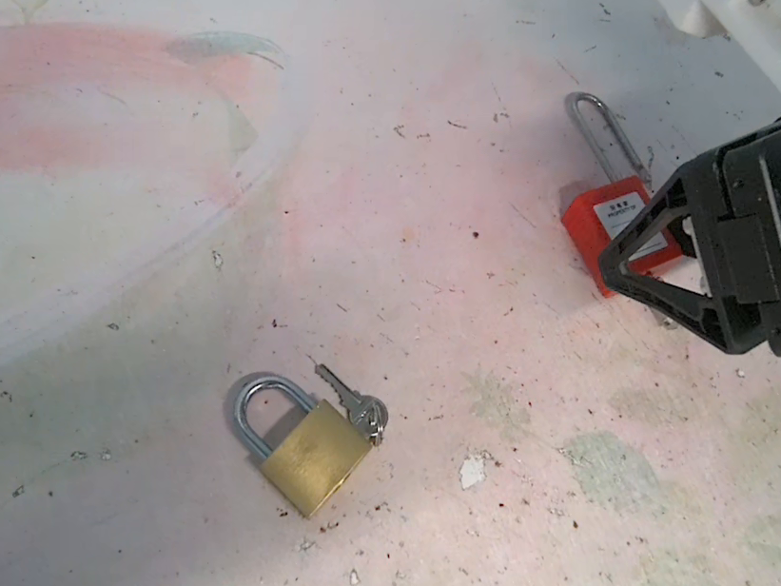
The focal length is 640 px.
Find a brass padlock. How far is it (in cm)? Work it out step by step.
Position in the image: (326, 448)
Opposite edges: (241, 387), (342, 483)
Apparent span = sqrt((342 - 241)^2 + (483 - 387)^2) = 139 px
True span ≈ 5.5 cm
Depth = focal length * true span / apparent span = 640 * 5.5 / 139 = 25.3 cm
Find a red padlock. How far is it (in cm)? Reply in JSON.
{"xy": [605, 210], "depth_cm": 30.4}
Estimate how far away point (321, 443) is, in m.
0.25
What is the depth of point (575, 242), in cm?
31.8
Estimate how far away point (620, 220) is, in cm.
30.4
